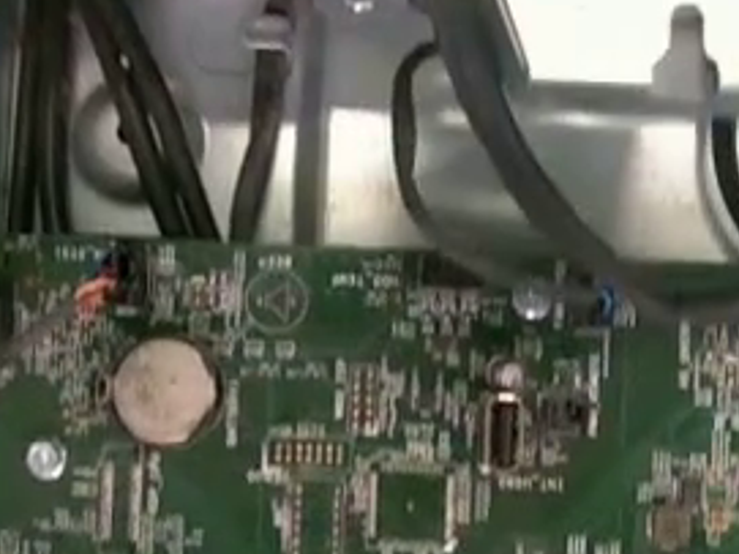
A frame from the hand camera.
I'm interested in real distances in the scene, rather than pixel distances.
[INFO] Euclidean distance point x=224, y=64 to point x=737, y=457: 13.4 cm.
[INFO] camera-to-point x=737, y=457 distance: 20.9 cm.
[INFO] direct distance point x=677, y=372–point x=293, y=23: 10.8 cm.
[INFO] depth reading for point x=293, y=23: 23.5 cm.
